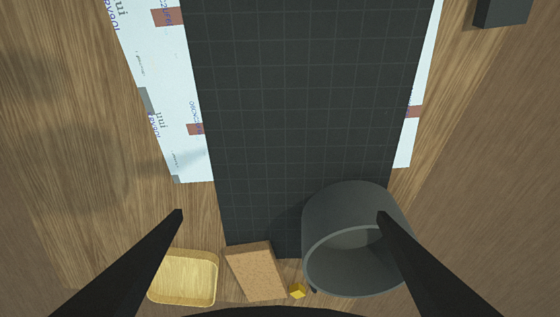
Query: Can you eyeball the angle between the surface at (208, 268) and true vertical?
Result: roughly 90 deg
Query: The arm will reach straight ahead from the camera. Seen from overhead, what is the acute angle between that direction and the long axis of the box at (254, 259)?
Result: roughly 13 deg
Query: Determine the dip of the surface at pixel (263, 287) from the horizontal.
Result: roughly 0 deg
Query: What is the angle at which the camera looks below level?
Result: roughly 55 deg
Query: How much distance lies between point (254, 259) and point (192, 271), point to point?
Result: roughly 4.8 inches
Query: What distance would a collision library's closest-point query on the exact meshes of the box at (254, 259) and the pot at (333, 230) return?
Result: roughly 2.2 inches
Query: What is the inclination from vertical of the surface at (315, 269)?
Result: roughly 2 deg
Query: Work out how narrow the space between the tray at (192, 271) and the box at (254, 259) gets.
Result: roughly 0.9 inches
